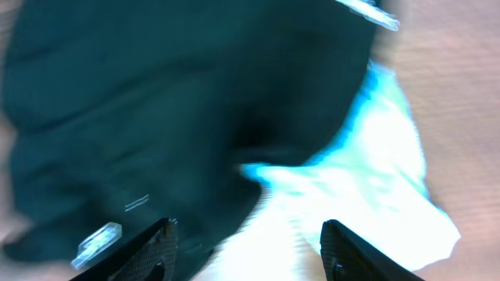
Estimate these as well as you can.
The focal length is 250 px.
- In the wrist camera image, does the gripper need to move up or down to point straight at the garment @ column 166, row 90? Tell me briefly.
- Go up.
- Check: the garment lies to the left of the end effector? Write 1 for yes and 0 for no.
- 1
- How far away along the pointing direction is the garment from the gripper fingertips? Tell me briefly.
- I'd say 17.4 cm.
